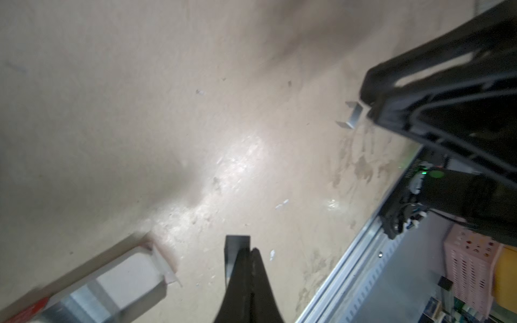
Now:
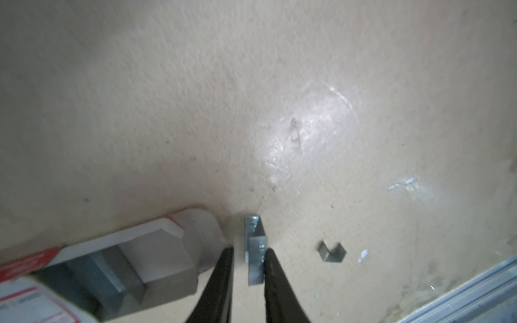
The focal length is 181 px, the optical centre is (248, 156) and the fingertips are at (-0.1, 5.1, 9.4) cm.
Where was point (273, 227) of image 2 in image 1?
[210, 247]
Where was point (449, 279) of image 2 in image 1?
[329, 260]
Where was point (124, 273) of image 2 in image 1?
[106, 302]
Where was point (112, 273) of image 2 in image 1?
[98, 303]
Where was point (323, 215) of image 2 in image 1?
[242, 231]
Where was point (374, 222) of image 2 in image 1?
[273, 230]
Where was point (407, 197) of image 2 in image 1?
[287, 211]
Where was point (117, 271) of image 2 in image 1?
[101, 301]
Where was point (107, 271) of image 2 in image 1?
[94, 302]
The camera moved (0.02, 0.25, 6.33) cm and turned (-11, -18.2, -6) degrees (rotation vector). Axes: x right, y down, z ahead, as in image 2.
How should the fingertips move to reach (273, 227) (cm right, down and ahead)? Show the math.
Same point in image 1: (210, 247)
Lens distortion: small, but non-square pixels can throw off triangulation
Depth by eye ≈ 9.4 cm
Right of the camera ≈ 1.3 cm
Down from the camera ≈ 3.5 cm
From the fingertips = (right, down, depth) - fingertips = (1.3, 3.5, 9.4) - (-0.1, 5.1, 9.4) = (1.4, -1.6, 0.0) cm
Would closing now pinch that exact spot? maybe
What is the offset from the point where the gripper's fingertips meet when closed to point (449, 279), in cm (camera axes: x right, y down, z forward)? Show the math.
Same point in image 1: (329, 260)
Lens distortion: small
With the camera's turn undone = (329, 260) rotated by (11, 18.2, 6) degrees = (387, 245)
Parallax in x = 387 - 449 = -62 px
Pixels from centre = 387 - 248 = 139 px
Depth = (focal length · move right - pixels from centre · move ahead) / parallax = (181 · 0.02 - 139 · 6.33) / (-62) = (3.62 - 879.87) / (-62) = -876.25 / (-62) = 14.1 cm
Right of the camera ≈ 15.7 cm
Down from the camera ≈ 9.0 cm
From the fingertips = (right, down, depth) - fingertips = (15.7, 9.0, 14.1) - (-0.1, 5.1, 9.4) = (15.8, 3.9, 4.7) cm
Would closing now pinch that exact spot? no
